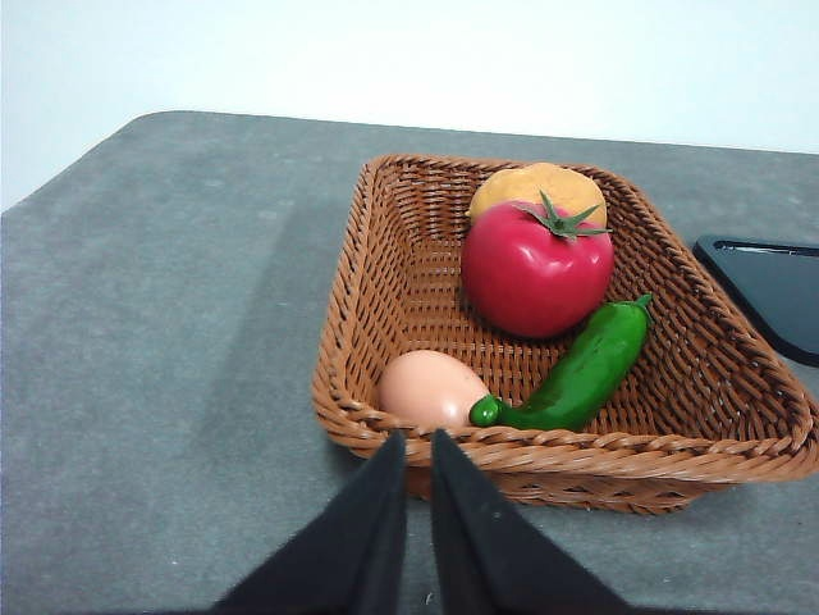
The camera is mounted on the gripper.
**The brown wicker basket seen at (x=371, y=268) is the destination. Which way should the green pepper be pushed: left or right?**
left

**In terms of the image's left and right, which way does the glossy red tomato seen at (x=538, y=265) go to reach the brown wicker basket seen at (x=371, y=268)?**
left

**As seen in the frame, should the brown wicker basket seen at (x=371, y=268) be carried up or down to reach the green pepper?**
down

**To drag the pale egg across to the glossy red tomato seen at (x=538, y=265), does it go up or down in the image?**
up

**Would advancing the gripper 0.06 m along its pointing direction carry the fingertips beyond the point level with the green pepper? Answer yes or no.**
no

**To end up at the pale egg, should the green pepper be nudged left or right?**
left

